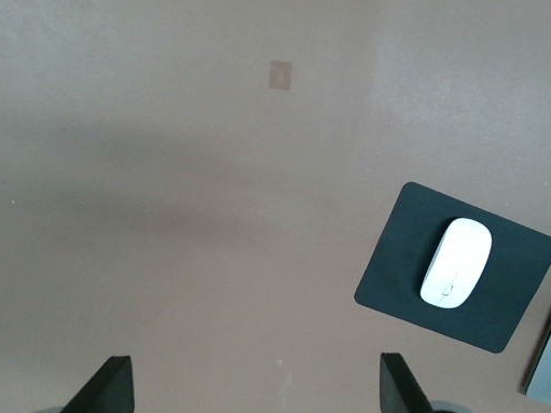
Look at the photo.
Question: which is deeper point (472, 118) or point (226, 384)
Answer: Point (226, 384), it's more distant.

Question: Estimate depth: point (135, 326).
Answer: It's 53 cm away.

Question: For this image, determine the depth of point (265, 187).
Answer: 49 cm from the camera.

